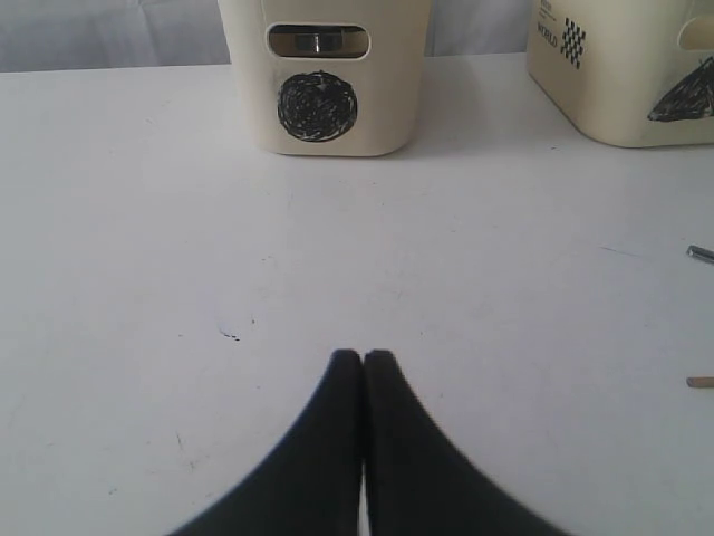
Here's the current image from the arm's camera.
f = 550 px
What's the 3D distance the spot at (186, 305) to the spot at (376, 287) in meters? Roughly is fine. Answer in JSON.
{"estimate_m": 0.12}
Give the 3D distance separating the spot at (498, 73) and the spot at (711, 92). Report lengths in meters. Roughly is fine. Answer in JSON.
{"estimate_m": 0.24}
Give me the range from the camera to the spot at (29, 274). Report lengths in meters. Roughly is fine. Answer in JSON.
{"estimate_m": 0.37}
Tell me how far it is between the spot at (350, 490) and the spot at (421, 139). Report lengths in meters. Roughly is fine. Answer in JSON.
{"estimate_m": 0.48}
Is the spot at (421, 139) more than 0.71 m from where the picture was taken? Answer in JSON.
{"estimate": false}
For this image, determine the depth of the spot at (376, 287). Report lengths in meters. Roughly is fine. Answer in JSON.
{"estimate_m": 0.36}
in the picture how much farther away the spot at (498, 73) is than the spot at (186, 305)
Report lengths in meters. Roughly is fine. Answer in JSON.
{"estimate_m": 0.30}
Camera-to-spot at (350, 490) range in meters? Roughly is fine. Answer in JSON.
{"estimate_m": 0.07}
